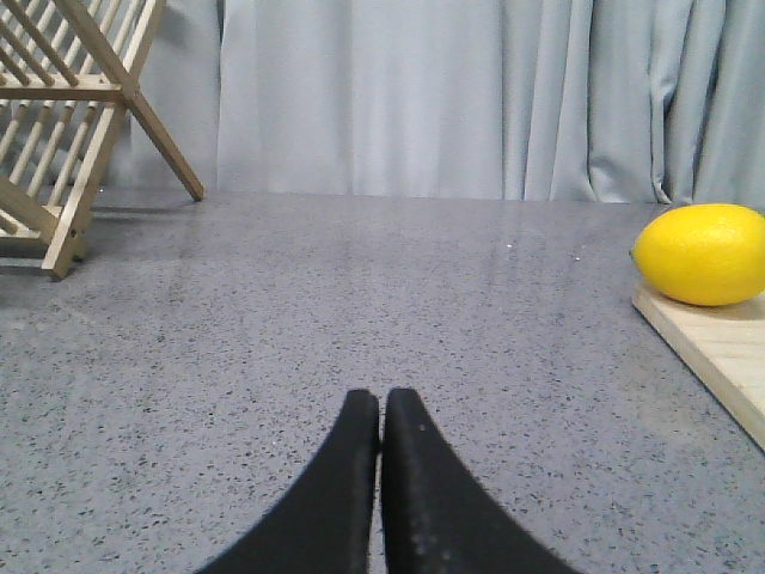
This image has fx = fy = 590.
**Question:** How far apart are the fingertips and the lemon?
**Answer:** 32.0 cm.

